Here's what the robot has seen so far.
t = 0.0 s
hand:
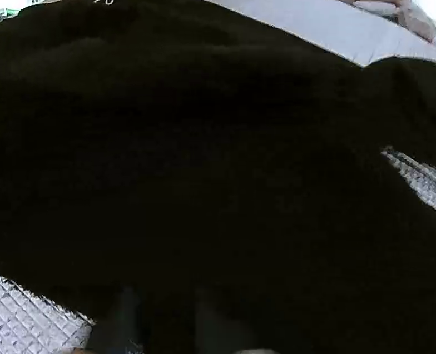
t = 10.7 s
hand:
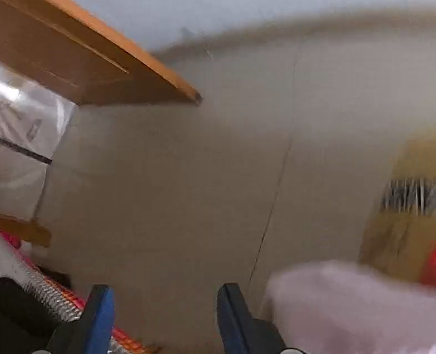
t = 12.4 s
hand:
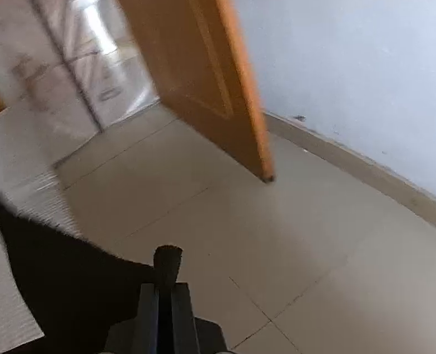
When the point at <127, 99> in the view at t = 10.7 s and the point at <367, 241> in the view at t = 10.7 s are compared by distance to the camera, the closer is the point at <367, 241> in the view at t = 10.7 s.
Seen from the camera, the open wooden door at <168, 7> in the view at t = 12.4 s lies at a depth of 119 cm.
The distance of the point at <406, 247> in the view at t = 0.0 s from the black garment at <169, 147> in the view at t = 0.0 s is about 13 cm.
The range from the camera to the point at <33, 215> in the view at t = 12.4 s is 29 cm.
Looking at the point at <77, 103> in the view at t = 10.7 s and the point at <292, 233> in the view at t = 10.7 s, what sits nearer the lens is the point at <292, 233> in the view at t = 10.7 s.
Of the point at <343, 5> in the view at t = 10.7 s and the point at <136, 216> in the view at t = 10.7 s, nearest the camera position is the point at <343, 5> in the view at t = 10.7 s.
